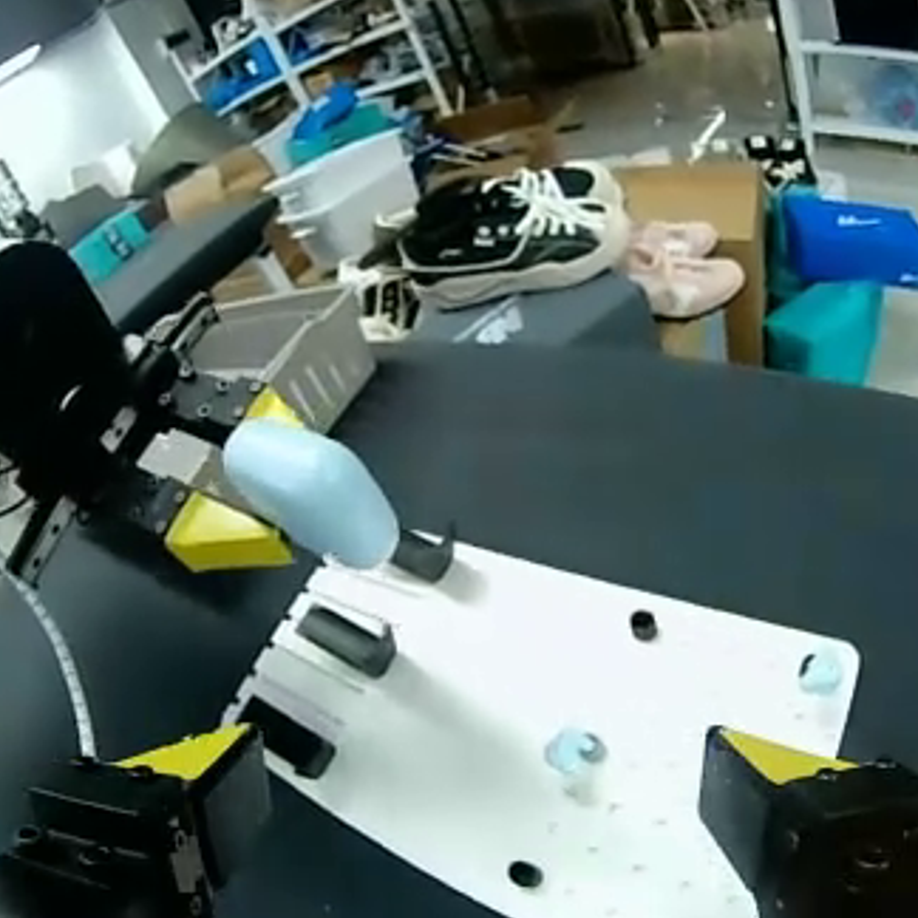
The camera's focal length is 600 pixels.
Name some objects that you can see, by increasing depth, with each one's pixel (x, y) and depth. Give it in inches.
- light blue plastic piece: [817, 672], 8.5 in
- gray plastic crate: [310, 347], 16.9 in
- black white sneaker: [466, 247], 27.2 in
- pink shoe: [675, 287], 30.3 in
- pink shoe: [670, 239], 33.3 in
- teal box: [831, 332], 38.5 in
- cardboard box: [729, 196], 38.6 in
- cardboard box: [239, 174], 76.2 in
- cardboard box: [517, 128], 89.2 in

